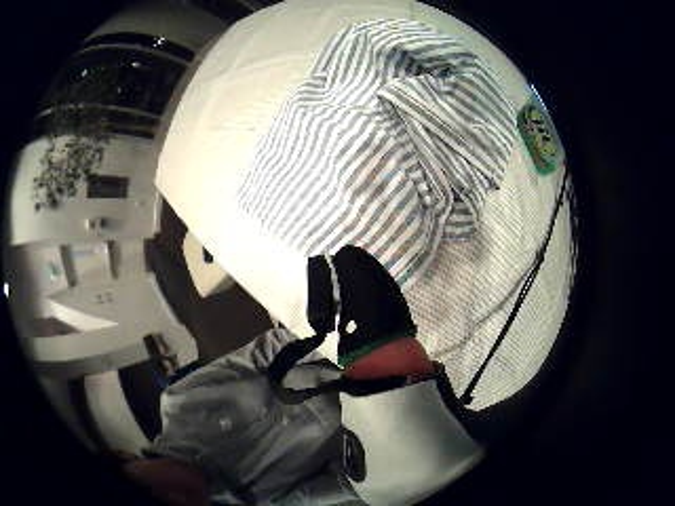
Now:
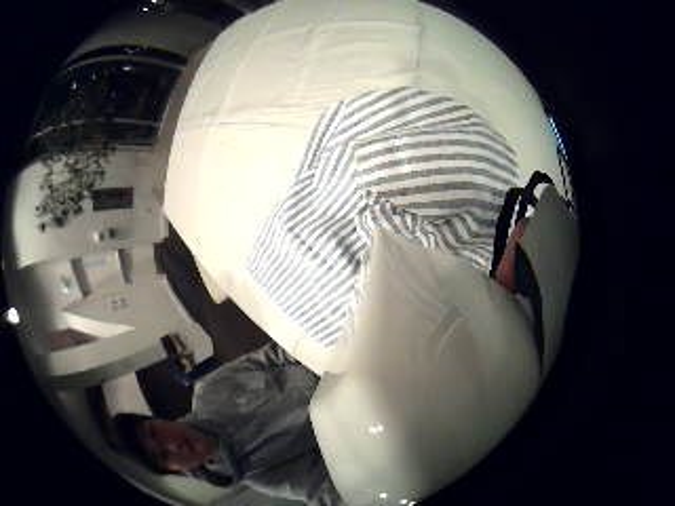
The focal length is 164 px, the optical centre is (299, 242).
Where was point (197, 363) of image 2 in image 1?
[179, 367]
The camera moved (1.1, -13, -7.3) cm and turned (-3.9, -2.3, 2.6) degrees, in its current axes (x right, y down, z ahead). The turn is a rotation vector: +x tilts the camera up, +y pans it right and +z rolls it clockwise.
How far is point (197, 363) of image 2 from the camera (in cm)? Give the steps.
Same point in image 1: (179, 367)
Lens distortion: too large to triangulate
Estimated depth ≈ 203.8 cm
